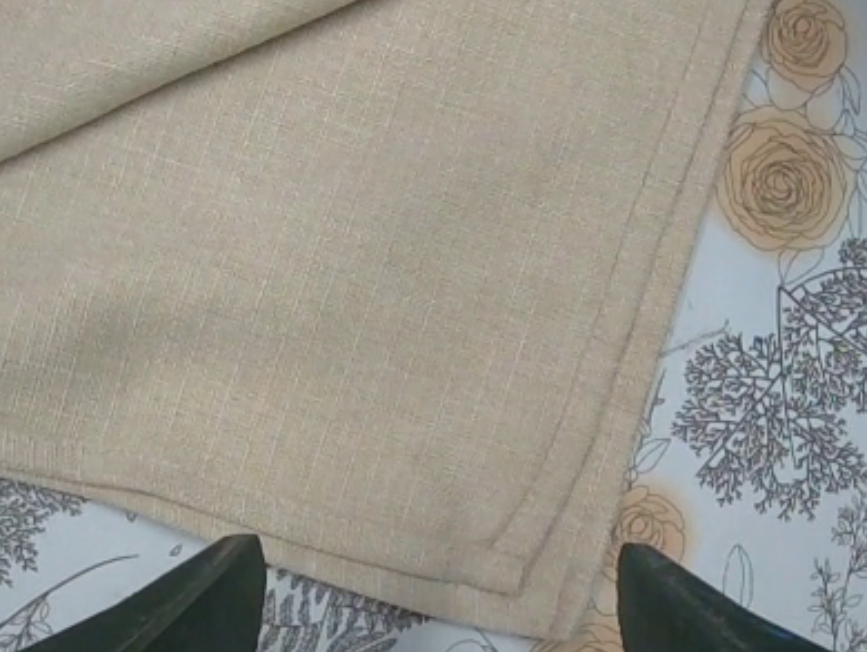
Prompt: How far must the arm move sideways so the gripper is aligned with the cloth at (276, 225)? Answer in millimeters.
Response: 41 millimeters to the left

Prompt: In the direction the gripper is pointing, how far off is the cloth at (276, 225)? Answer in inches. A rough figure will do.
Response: around 4 inches

